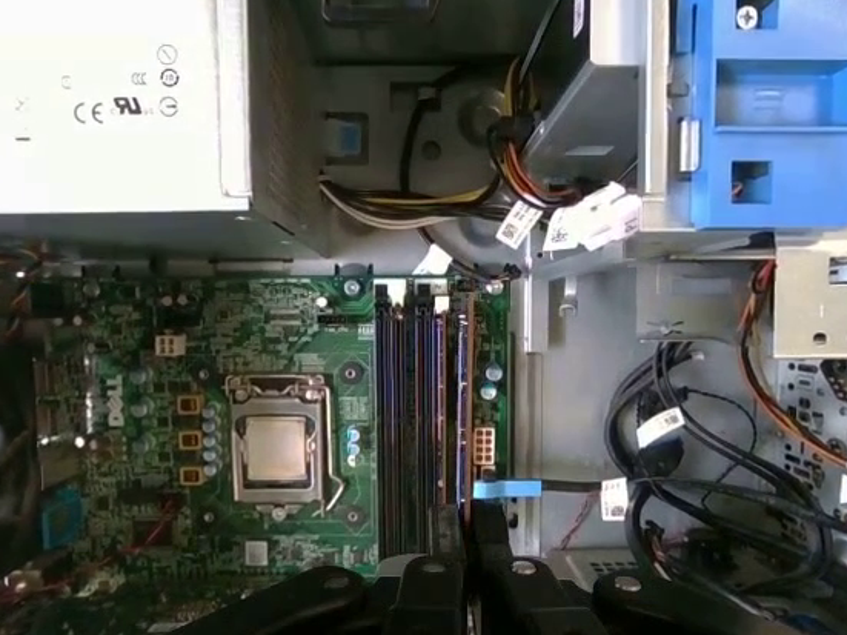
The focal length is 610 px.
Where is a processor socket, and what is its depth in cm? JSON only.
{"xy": [280, 412], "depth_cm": 30.8}
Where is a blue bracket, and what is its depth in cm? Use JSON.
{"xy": [767, 54], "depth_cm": 15.1}
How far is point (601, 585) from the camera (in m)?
0.11
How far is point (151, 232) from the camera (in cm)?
21.2
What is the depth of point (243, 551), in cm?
31.9
